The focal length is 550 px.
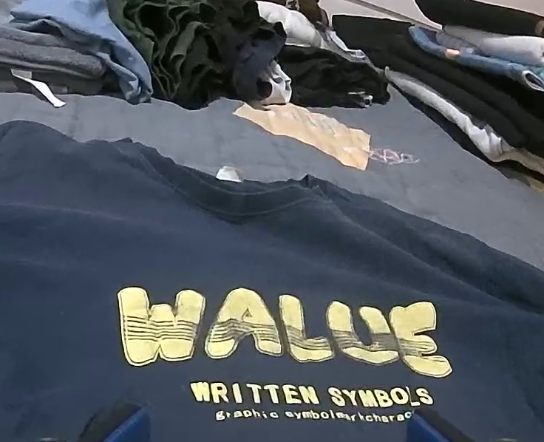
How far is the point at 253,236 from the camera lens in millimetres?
429

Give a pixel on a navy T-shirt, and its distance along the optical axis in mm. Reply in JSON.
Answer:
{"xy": [143, 267], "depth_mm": 353}

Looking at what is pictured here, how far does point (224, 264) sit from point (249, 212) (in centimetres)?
7.4

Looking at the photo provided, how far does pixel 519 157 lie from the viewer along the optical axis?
0.92 meters

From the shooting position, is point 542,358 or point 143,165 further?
point 143,165

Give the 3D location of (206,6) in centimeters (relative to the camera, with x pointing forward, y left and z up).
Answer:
(73.7, 9.2, 30.6)

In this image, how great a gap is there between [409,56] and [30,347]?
1083mm

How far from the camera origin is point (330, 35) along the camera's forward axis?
1.58 m

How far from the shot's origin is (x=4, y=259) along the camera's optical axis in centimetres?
29.8

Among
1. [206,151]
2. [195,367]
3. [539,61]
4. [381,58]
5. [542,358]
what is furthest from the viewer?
[381,58]

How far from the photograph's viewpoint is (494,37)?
3.190 feet

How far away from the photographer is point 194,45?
0.70 metres

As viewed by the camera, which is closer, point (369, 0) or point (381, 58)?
point (381, 58)

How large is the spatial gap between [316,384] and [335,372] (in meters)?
0.02

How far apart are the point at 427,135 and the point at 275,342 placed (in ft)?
2.29

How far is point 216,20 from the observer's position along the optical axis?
2.471ft

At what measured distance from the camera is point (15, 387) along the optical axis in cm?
22.7

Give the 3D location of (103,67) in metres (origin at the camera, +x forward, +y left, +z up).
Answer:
(0.622, 0.200, 0.187)
